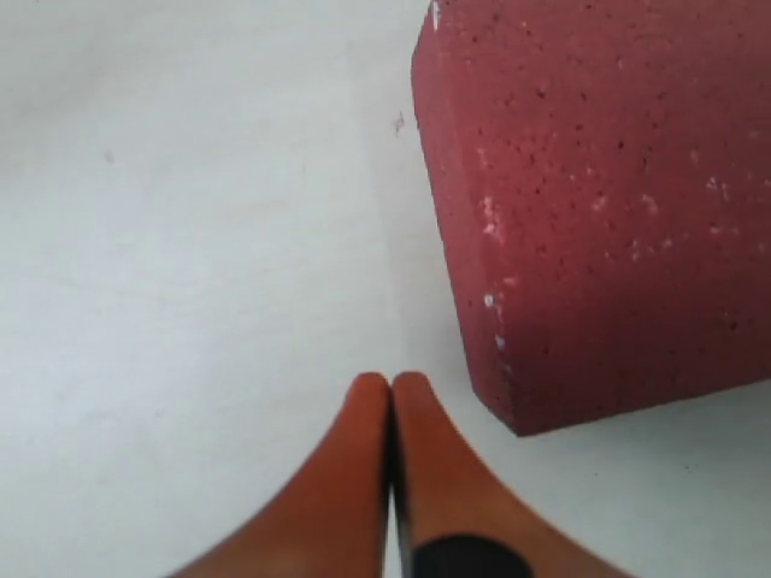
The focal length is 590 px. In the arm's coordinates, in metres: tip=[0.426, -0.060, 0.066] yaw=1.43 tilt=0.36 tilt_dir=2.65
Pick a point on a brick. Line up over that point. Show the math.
Brick: pixel (595, 133)
Spot straight below the gripper: (358, 352)
Offset right in the image ≈ 0.056 m
Offset up in the image ≈ 0.065 m
Image right, in the arm's axes = (cos(yaw), sin(yaw)) = (cos(1.43), sin(1.43)) = (0.140, 0.990)
Image up, in the arm's axes = (-sin(yaw), cos(yaw)) = (-0.990, 0.140)
Move = offset right * image right + offset up * image up = 0.056 * (0.140, 0.990) + 0.065 * (-0.990, 0.140) = (-0.057, 0.065) m
Target = tip + move = (0.426, -0.060) + (-0.057, 0.065) = (0.369, 0.005) m
Length of the move = sqrt((-0.057)^2 + 0.065^2) = 0.086 m
Lined up already (within 0.02 m)? 0.086 >= 0.02, so no
